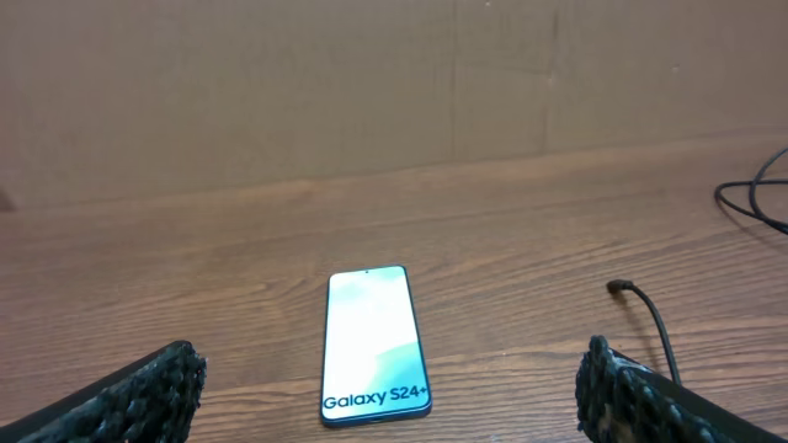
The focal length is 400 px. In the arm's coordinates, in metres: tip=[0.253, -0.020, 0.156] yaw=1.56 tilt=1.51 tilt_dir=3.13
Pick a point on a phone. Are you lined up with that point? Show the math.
Phone: at (376, 382)
Where the gripper would land if lowered vertically: below the image
Offset right in the image ≈ -0.021 m
Offset up in the image ≈ 0.120 m
Image right, in the arm's axes = (cos(yaw), sin(yaw)) = (cos(1.56), sin(1.56)) = (0.011, 1.000)
Image up, in the arm's axes = (-sin(yaw), cos(yaw)) = (-1.000, 0.011)
Move = offset right · image right + offset up · image up = -0.021 · (0.011, 1.000) + 0.120 · (-1.000, 0.011) = (-0.120, -0.020) m
New position = tip + move = (0.253, -0.020) + (-0.120, -0.020) = (0.133, -0.040) m
Distance to move = √((-0.120)² + (-0.020)²) = 0.122 m
Lined up (within 0.02 m)? 0.122 ≥ 0.02, so no
